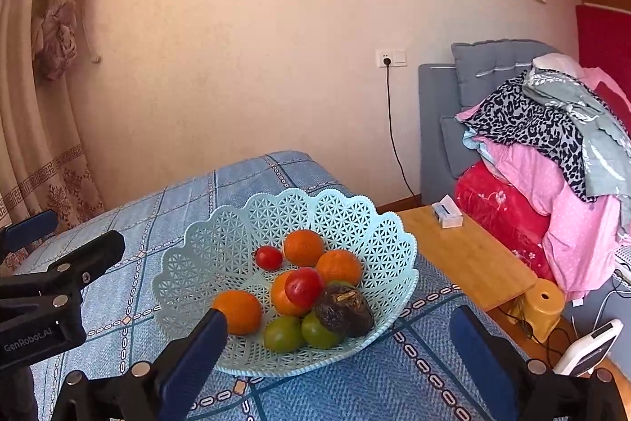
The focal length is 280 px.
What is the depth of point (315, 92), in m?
1.169
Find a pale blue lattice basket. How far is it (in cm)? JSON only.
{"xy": [214, 259], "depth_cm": 25.8}
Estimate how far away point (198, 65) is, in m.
0.903
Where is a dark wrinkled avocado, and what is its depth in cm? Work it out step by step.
Position in the image: (342, 310)
Edges: (333, 332), (359, 291)
Size in the image = √((359 − 333)² + (332 − 291)²) = 49 px
Physical size ≈ 3.0 cm
Depth = focal length × physical size ÷ size in the image = 280 × 3.0 ÷ 49 = 17.1 cm
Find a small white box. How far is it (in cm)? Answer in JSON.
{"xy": [447, 212], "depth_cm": 105.1}
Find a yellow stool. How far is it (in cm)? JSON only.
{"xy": [539, 306], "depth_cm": 79.3}
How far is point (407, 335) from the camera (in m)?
0.199
